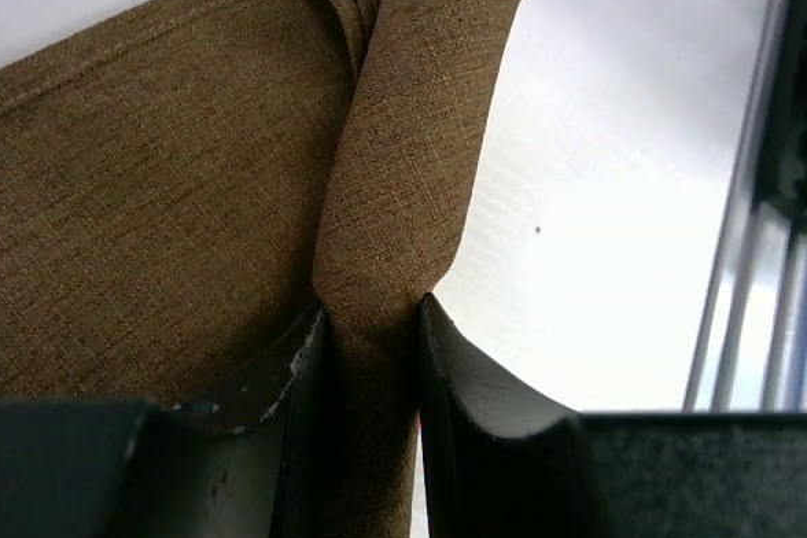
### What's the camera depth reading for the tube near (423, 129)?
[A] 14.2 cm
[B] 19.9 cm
A

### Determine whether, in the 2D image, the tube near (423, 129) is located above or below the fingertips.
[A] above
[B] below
A

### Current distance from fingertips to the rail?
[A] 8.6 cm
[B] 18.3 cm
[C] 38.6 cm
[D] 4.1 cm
B

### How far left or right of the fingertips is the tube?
Right 1.4 cm.

